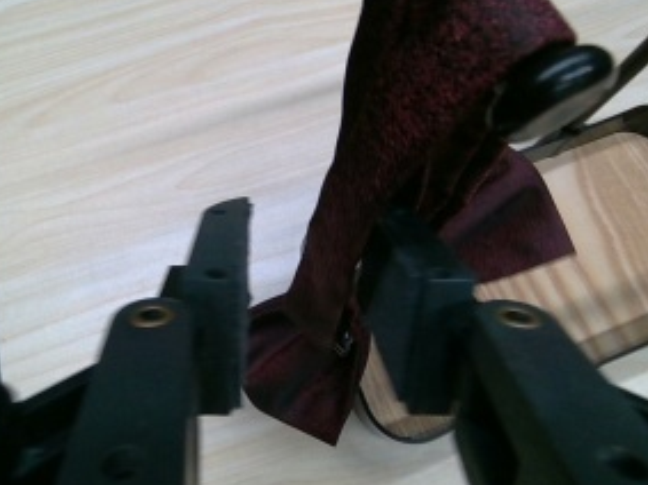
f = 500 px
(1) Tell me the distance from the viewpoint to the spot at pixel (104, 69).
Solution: Around 28.2 cm
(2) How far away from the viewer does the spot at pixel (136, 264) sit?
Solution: Around 23.9 cm
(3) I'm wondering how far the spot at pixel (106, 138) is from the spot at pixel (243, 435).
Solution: Around 17.4 cm
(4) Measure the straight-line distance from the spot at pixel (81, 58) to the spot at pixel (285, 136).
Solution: Around 13.5 cm
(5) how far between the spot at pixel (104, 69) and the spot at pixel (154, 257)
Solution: Around 12.6 cm
